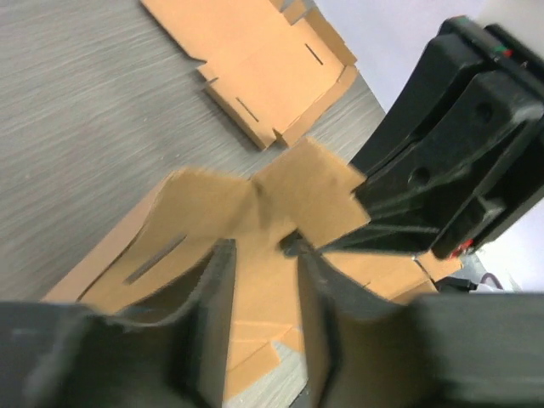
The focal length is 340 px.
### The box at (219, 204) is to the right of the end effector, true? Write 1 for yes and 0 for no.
0

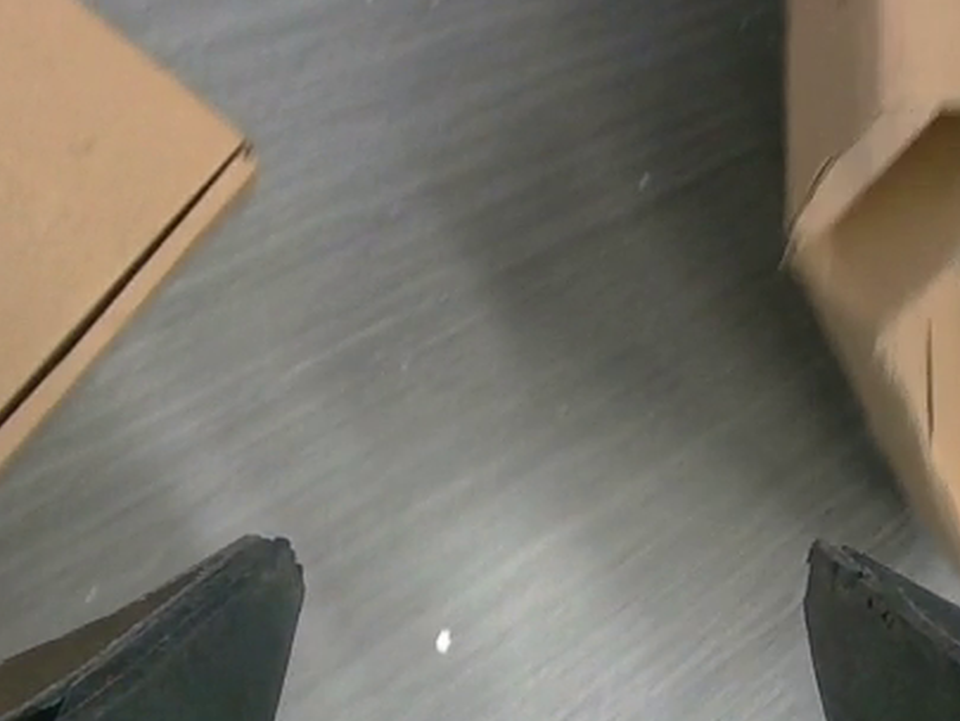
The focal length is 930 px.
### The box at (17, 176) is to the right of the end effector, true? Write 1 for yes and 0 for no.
0

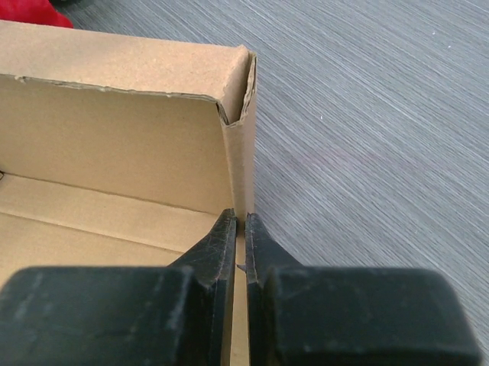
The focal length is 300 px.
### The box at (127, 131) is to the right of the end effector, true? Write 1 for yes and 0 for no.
0

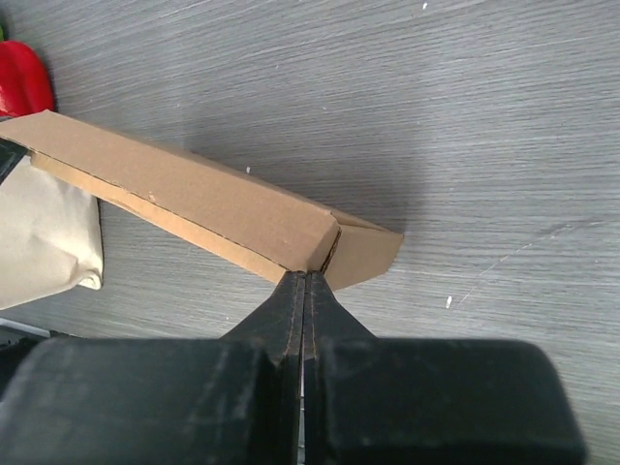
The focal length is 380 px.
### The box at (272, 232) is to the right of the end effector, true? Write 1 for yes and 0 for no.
0

